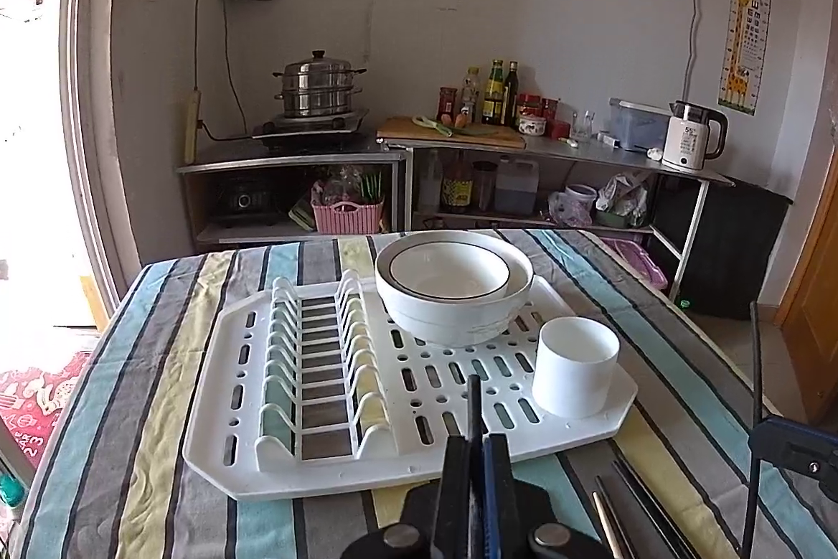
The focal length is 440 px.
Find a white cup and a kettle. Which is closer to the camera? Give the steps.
White cup: pixel (575, 367), depth ~ 33.5 cm
Kettle: pixel (692, 133), depth ~ 120.8 cm
Depths: 33.5 < 120.8
Closer: white cup
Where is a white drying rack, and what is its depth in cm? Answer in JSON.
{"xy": [307, 471], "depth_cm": 29.4}
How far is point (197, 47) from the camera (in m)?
0.99
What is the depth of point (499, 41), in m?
1.39
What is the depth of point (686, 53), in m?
1.42
